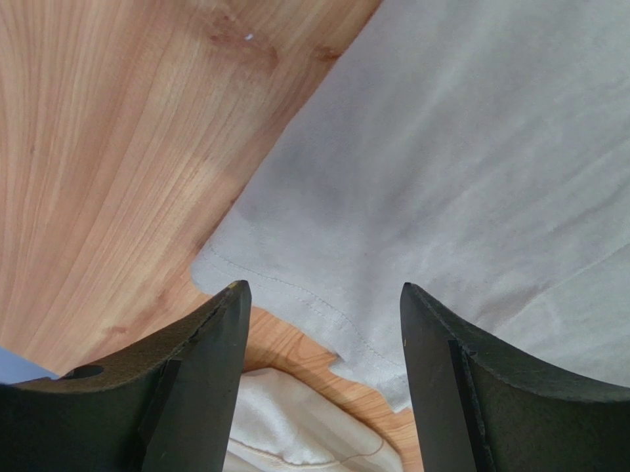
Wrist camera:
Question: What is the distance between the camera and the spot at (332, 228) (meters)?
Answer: It's 0.184 m away.

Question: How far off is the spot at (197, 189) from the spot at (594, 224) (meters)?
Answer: The distance is about 0.159 m.

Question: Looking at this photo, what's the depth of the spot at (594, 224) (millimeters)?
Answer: Looks like 154 mm.

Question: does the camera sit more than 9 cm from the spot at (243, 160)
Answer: yes

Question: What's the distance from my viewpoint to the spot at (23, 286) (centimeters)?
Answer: I'd estimate 26.8 cm.

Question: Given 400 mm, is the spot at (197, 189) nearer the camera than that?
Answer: yes

